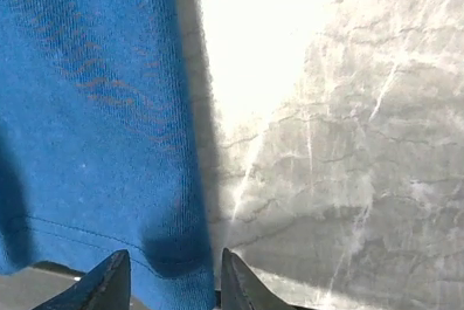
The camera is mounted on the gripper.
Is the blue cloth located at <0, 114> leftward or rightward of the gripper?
Left.

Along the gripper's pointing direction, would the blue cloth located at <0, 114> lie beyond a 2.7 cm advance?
Yep.

